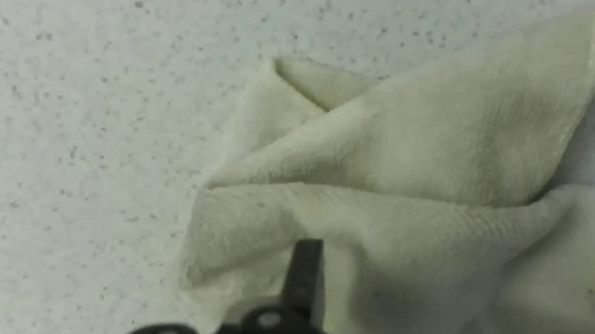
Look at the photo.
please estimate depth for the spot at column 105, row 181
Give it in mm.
~223 mm
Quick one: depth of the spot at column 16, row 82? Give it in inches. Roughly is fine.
~9 in
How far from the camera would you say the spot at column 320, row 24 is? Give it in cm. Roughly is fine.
~20 cm
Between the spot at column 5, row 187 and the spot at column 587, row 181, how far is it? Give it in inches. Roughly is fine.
~8 in
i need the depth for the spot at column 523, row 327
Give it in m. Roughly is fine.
~0.20 m
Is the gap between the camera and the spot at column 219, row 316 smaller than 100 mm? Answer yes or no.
no
